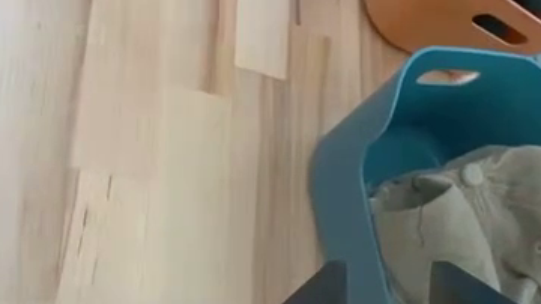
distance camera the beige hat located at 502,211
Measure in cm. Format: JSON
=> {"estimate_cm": 31.1}
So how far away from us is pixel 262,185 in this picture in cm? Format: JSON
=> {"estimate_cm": 34.1}
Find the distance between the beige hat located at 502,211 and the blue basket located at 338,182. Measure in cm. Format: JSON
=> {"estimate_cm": 11.5}
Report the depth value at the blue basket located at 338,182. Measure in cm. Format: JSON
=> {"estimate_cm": 31.3}
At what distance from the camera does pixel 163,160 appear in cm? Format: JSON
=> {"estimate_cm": 31.4}
